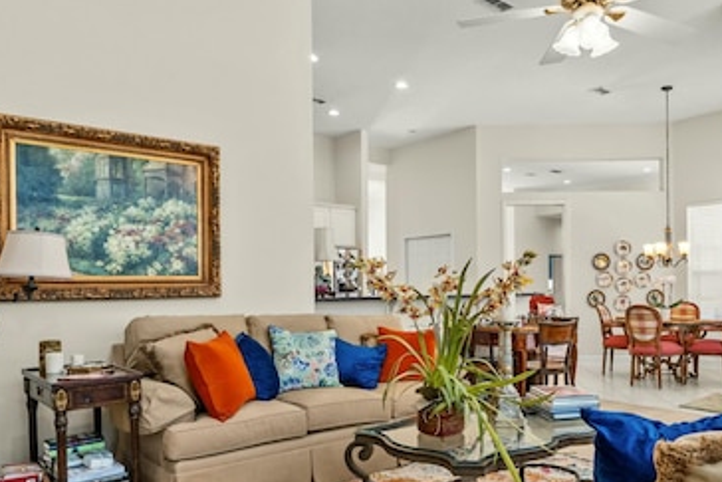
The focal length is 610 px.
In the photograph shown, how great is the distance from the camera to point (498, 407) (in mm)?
2797

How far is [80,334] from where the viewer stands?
3.59 m

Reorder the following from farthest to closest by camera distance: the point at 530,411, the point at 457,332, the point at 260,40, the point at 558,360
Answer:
1. the point at 558,360
2. the point at 260,40
3. the point at 530,411
4. the point at 457,332

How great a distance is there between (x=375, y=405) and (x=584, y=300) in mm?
6255

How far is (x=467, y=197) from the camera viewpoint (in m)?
8.26

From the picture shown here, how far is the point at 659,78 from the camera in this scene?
6.17 meters

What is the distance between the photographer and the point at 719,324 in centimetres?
648

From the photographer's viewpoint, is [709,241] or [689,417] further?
[709,241]

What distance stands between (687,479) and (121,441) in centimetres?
318

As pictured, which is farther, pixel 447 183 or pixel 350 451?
pixel 447 183

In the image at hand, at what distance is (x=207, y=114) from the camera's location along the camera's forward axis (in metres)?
4.14

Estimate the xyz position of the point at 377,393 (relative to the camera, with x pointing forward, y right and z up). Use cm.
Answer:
(372, 12, -93)

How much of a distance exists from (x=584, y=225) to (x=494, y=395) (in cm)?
706

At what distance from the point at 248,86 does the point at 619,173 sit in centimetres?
813

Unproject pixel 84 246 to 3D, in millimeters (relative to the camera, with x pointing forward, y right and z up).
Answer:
(3648, -1490, -43)

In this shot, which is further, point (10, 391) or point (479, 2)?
point (479, 2)

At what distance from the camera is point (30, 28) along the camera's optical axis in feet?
11.6

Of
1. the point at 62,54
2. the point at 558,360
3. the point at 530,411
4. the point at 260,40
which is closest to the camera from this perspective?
the point at 530,411

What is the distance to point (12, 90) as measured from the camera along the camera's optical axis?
3.48m

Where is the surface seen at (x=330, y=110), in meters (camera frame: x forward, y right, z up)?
(7.42, -0.32, 1.52)

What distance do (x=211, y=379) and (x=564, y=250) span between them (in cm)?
704

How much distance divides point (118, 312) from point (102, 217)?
1.79 ft

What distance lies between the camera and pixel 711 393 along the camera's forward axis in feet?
19.1
